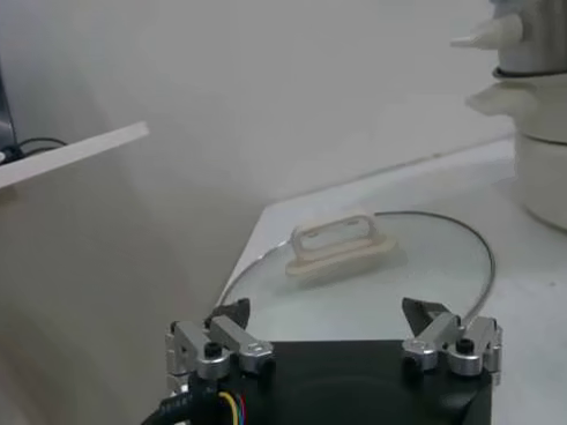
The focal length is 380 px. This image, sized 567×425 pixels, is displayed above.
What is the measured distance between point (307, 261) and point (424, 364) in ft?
0.831

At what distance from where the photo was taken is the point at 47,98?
73.3 centimetres

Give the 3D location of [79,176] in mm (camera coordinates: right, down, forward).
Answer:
(-407, -72, 782)

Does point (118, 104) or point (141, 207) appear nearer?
point (118, 104)

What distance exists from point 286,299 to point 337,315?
0.071 meters

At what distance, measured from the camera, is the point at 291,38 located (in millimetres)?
634

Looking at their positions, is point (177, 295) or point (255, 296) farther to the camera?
point (177, 295)

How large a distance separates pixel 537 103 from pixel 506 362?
0.209 m

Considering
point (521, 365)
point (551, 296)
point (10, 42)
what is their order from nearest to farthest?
point (521, 365) → point (551, 296) → point (10, 42)

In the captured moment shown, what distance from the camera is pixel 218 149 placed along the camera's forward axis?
28.39 inches

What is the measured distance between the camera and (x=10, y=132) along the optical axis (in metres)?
0.564

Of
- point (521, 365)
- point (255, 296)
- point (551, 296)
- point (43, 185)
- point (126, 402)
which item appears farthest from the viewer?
point (126, 402)

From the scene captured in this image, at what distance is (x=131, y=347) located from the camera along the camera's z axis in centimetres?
93.4

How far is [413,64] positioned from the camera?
621 mm

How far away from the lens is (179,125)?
0.715 meters

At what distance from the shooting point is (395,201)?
546 millimetres

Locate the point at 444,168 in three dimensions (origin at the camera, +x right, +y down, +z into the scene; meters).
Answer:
(0.262, -0.072, 0.608)

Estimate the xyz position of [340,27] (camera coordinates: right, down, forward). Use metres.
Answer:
(0.093, -0.300, 0.617)

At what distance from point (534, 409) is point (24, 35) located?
2.895 feet

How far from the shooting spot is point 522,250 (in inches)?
13.36

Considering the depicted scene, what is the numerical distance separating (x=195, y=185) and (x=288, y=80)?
0.267 m

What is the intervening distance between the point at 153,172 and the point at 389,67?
0.478 metres
